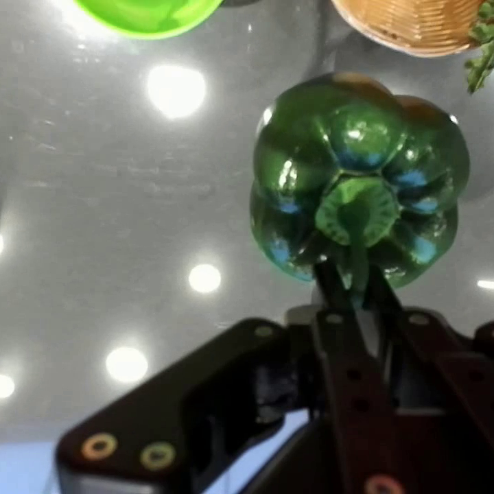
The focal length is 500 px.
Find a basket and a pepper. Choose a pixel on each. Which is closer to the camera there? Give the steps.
Basket: pixel (419, 26), depth ~ 29.6 cm
Pepper: pixel (361, 156), depth ~ 17.5 cm
Comparison: 17.5 < 29.6
Closer: pepper
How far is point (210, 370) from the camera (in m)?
0.104
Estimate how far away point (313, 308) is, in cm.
14.4
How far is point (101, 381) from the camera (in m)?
0.492
